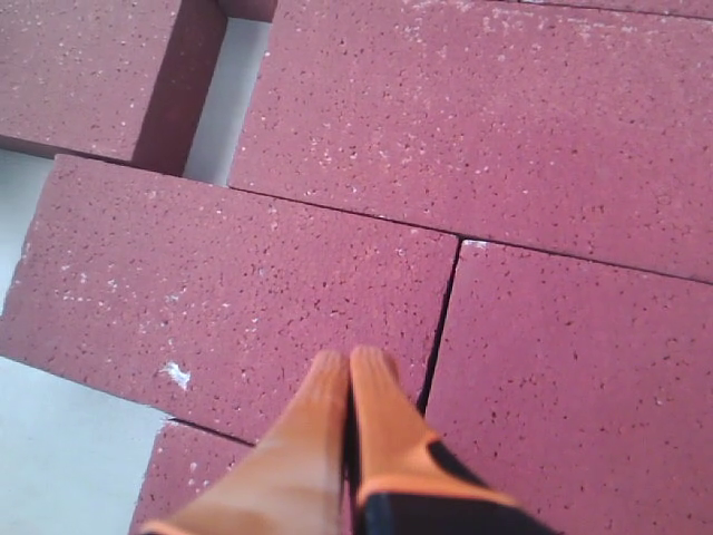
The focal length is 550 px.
**Question:** Which has the larger distance to the camera, point x=80, y=33 or the chipped brick seen at x=223, y=290?
**Answer:** Farther: point x=80, y=33

**Question:** Compared with point x=382, y=224, is point x=653, y=361 closer to the camera? (yes/no)
**Answer:** Yes.

**Question:** Am I right that point x=135, y=256 is closer to the camera than point x=477, y=425, or not? (yes/no)
**Answer:** No.

**Question:** Please report the distance between the lens and point x=439, y=185. I need it in inches. No need to be exact.
**Answer:** Approximately 10 inches.

**Question:** Could you estimate how far point x=453, y=84 is from the camera in inches? No need to be exact.
**Answer:** It's roughly 11 inches from the lens.

